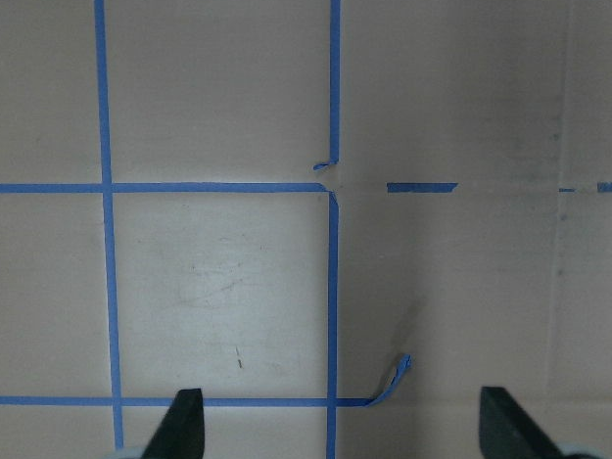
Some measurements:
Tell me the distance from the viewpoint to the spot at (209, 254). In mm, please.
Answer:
The spot at (209, 254) sits about 495 mm away.
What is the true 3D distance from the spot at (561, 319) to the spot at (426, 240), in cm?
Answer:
About 18 cm.
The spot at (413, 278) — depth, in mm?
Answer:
I'd say 494 mm.
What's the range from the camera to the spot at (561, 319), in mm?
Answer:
Maybe 497 mm.
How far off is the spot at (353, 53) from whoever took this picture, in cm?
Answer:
It's about 47 cm away.
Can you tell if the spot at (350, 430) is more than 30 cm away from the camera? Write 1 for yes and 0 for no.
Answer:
1
